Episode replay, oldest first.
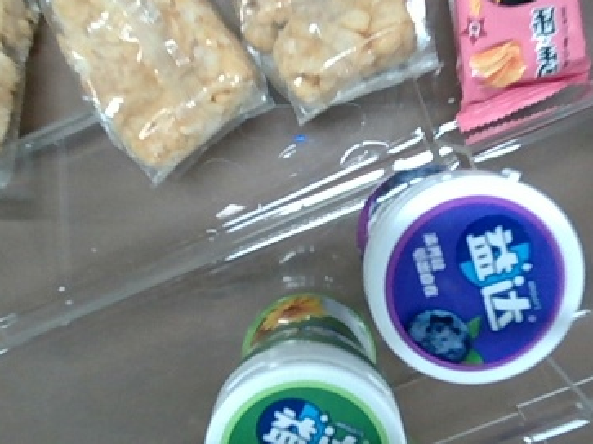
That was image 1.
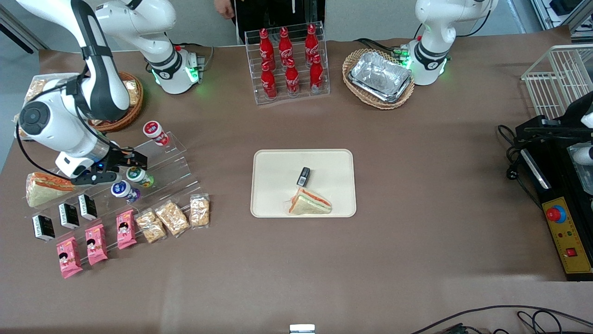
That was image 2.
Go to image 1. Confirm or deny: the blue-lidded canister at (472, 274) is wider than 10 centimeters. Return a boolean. false
